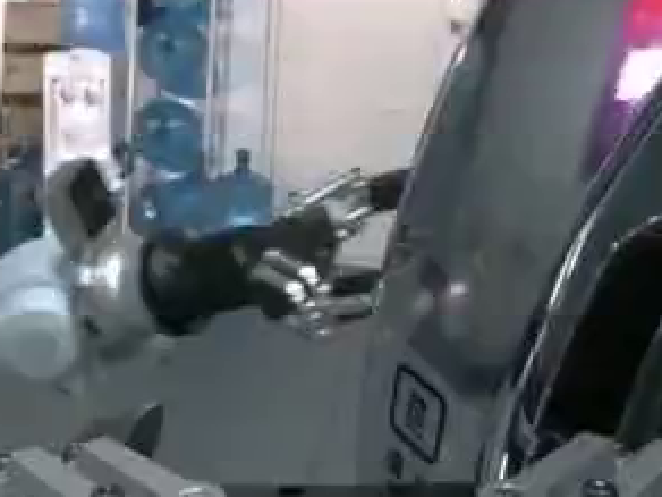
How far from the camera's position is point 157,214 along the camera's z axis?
308.9 centimetres

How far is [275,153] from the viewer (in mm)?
3435

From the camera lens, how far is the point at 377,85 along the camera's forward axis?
3.366 meters

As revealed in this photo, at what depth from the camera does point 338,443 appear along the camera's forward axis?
62.46 inches

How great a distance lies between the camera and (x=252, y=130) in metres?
3.422
